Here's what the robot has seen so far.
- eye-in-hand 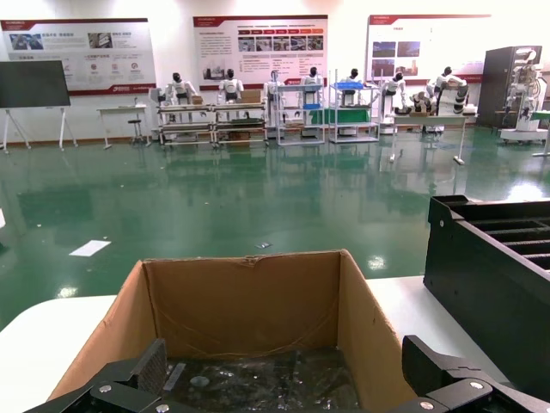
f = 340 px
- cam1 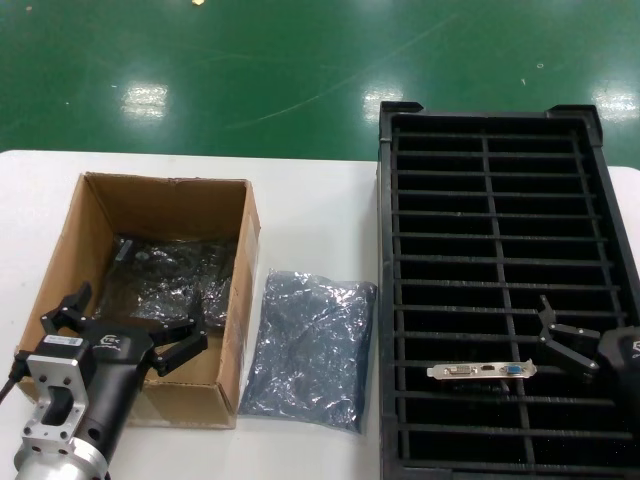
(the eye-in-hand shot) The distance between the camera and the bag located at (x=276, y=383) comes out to 41 centimeters.
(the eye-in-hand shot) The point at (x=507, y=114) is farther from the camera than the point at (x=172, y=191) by 189 centimeters.
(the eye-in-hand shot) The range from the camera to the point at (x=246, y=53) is 656 centimeters.
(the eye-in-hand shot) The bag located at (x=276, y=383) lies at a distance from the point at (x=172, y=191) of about 376 centimeters.
